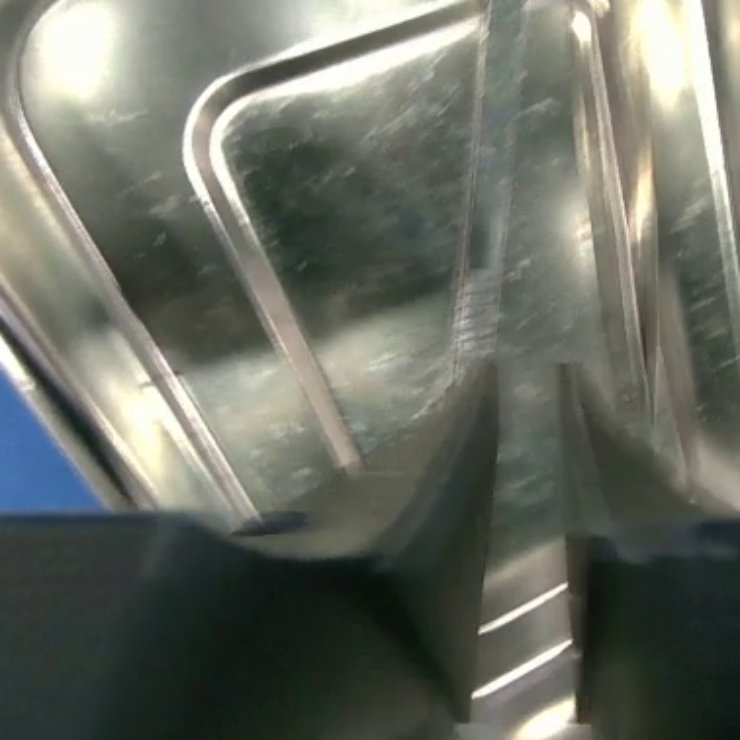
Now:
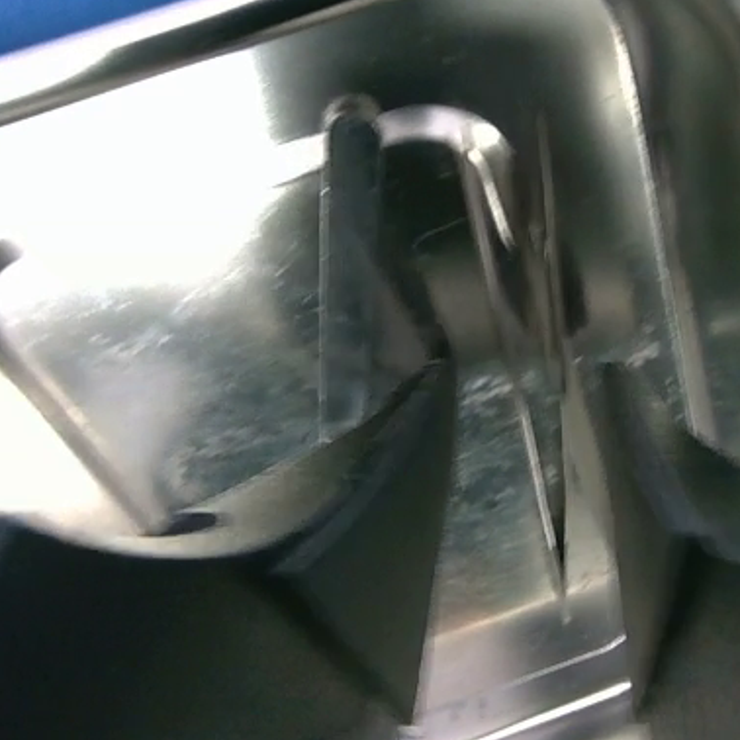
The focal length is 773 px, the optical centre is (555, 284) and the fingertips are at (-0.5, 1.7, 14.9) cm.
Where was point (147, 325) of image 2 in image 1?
[338, 158]
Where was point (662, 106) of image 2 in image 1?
out of view
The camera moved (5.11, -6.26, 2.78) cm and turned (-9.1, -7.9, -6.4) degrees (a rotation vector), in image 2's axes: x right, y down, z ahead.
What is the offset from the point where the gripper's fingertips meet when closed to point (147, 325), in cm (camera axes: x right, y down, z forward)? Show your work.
In image 1: (338, 158)
Lens distortion: small
Without the rotation = (338, 158) rotated by (9.1, 7.9, 6.4) degrees = (465, 15)
Shift in x = 465 − 147 = 318 px
Pixels from centre = 465 − 555 = -90 px
Depth = (focal length × move right − pixels from centre × move ahead) / shift = (773 × 5.11 − (-90) × 2.78) / 318 = (3950.03 − (-250.2)) / 318 = 4200.23 / 318 = 13.2 cm
Right of the camera = (x − centre x) × depth / focal length = (147 − 555) × 13.2 / 773 = -7.0 cm
Down from the camera = (y − centre y) × depth / focal length = (325 − 284) × 13.2 / 773 = 0.7 cm
From the fingertips = (right, down, depth) − fingertips = (-7.0, 0.7, 13.2) − (-0.5, 1.7, 14.9) = (-6.5, -1.0, -1.7) cm
Between the fingers? no
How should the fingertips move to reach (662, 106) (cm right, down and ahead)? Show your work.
In image 1: out of view, so can't triangulate
Depth ≈ 13.1 cm
Right of the camera = (x − centre x) × depth / focal length = (662 − 555) × 13.1 / 773 = 1.8 cm
Down from the camera = (y − centre y) × depth / focal length = (106 − 284) × 13.1 / 773 = -3.0 cm
From the fingertips = (right, down, depth) − fingertips = (1.8, -3.0, 13.1) − (-0.5, 1.7, 14.9) = (2.3, -4.7, -1.8) cm
Between the fingers? no
